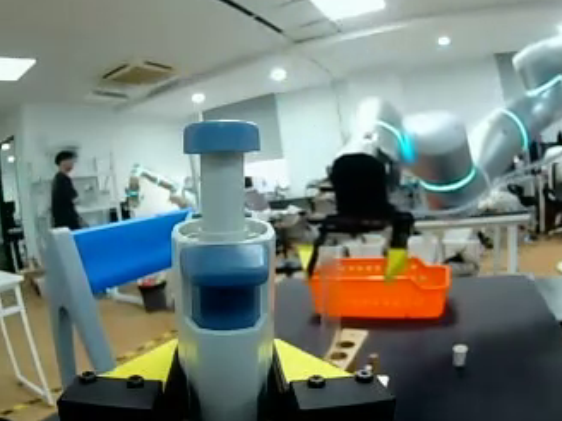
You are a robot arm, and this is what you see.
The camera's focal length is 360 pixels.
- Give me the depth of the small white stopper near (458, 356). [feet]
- It's 1.5 feet away.
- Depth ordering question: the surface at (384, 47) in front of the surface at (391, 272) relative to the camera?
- Nope
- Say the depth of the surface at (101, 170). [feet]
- 15.9 feet, roughly.
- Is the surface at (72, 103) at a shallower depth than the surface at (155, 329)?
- Nope
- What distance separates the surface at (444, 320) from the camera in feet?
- Approximately 2.1 feet.
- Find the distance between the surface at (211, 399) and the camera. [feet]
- It's 0.3 feet away.
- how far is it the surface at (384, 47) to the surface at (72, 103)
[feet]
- roughly 14.3 feet
